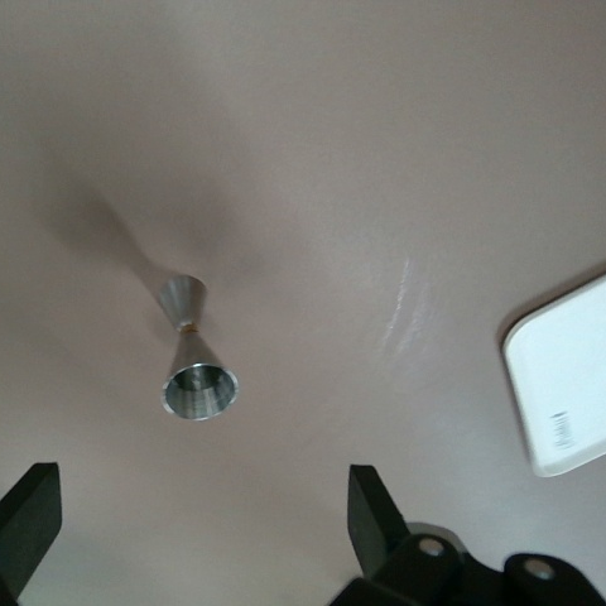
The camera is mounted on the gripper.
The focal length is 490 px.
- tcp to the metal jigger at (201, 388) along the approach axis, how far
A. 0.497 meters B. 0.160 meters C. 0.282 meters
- B. 0.160 meters
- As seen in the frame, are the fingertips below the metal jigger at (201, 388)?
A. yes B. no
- A. yes
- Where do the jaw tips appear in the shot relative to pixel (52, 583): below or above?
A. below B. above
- B. above
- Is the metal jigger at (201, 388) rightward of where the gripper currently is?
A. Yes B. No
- B. No
